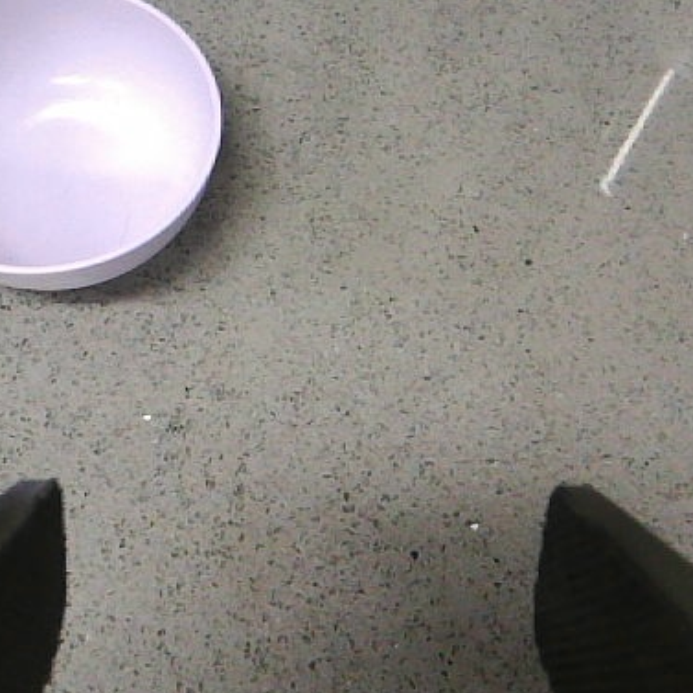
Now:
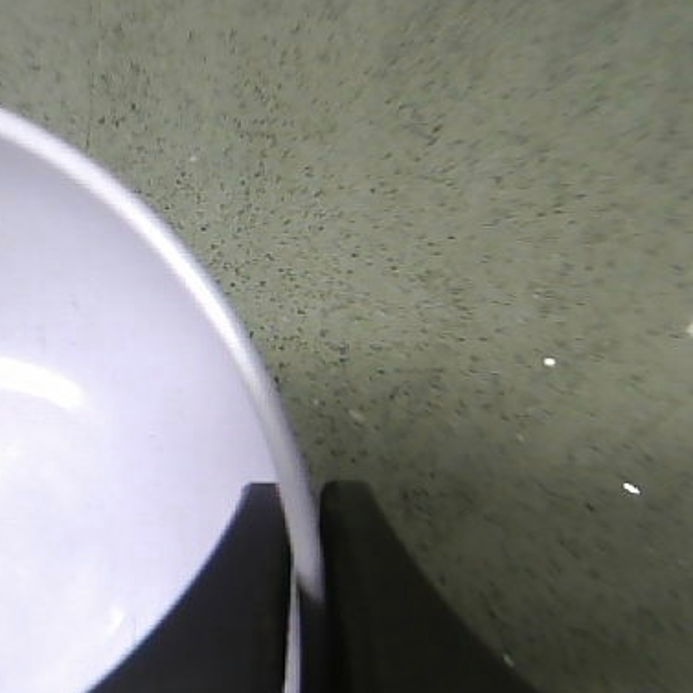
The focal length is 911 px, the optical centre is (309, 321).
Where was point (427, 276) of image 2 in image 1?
[334, 42]
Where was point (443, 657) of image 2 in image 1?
on the gripper
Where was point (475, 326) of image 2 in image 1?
[377, 83]
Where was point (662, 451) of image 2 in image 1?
[540, 182]
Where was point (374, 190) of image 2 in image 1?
out of view
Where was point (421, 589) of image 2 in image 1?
on the gripper
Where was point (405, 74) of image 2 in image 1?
out of view
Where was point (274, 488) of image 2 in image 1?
on the gripper
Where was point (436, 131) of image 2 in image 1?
out of view
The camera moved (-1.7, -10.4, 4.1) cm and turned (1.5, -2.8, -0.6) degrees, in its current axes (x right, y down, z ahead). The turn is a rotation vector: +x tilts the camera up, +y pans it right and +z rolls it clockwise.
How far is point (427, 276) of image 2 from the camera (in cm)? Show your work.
In image 1: (334, 42)
Lens distortion: small
With the camera's turn undone = (334, 42) rotated by (-1.5, 2.8, 0.6) degrees = (381, 68)
Parallax in y = 68 − 276 = -208 px
Pixels from centre = 68 − 321 = -253 px
Depth = (focal length × move down − pixels from centre × move ahead) ÷ parallax = (911 × (-10.4) − (-253) × 4.1) ÷ (-208) = (-9474.4 − (-1037.3)) ÷ (-208) = -8437.1 ÷ (-208) = 40.6 cm
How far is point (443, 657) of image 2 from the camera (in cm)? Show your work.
In image 1: it moves with the camera, so can't triangulate
Depth by eye ≈ 7.7 cm
